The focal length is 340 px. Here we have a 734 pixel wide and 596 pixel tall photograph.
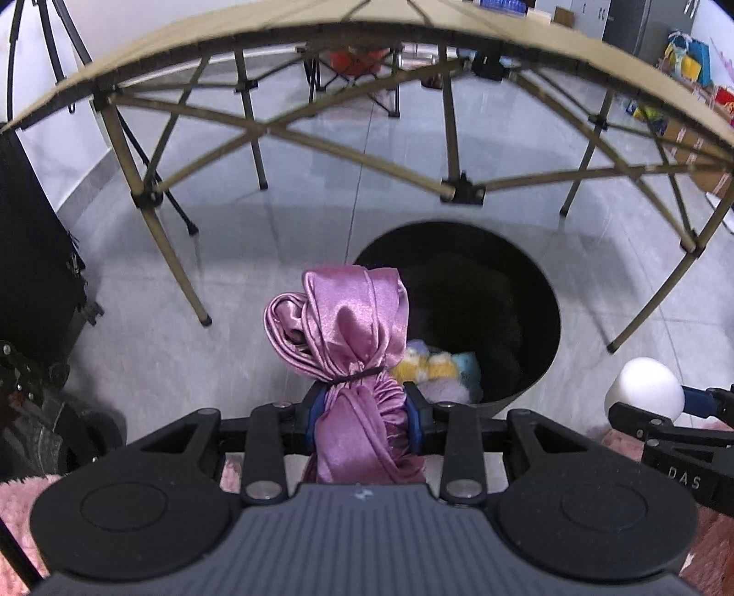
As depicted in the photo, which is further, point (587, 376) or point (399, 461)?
point (587, 376)

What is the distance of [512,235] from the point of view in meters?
0.760

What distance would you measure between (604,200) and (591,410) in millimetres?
752

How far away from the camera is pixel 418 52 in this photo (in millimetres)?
1455

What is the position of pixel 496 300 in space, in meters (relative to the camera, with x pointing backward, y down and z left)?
(-0.419, -0.008, -0.168)

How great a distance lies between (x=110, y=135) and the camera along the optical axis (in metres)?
0.277

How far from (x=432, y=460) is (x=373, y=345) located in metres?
0.409

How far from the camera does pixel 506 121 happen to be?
115.0 centimetres

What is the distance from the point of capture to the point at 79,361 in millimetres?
553

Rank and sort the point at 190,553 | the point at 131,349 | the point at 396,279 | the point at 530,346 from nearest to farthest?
the point at 190,553, the point at 396,279, the point at 530,346, the point at 131,349

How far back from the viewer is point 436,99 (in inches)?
48.58

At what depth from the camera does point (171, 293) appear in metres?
0.656

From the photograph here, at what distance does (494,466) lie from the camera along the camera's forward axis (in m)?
0.468

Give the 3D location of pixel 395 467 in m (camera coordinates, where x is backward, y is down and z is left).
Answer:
(-0.109, 0.055, -0.010)

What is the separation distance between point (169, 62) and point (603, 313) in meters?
0.847

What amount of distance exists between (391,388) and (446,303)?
371 millimetres

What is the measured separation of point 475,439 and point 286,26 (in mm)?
257

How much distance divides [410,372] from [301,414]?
0.349 meters

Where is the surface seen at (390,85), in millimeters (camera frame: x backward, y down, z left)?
(-259, -198, -21)

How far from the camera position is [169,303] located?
0.642 m

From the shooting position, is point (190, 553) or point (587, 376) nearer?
point (190, 553)

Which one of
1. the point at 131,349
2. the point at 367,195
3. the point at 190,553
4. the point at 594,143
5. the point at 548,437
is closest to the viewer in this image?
the point at 190,553

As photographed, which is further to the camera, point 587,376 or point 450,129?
point 587,376
